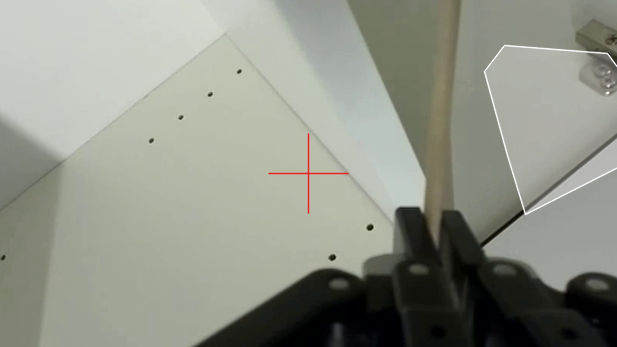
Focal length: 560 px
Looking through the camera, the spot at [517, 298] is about 11.2 cm away.
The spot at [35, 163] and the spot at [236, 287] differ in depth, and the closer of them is the spot at [236, 287].
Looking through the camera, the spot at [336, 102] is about 19.9 cm away.
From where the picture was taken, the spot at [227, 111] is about 46.9 cm away.
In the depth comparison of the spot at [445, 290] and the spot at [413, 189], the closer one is the spot at [445, 290].
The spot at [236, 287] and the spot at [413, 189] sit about 17.6 cm from each other.
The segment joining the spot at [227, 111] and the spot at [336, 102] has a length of 28.2 cm.
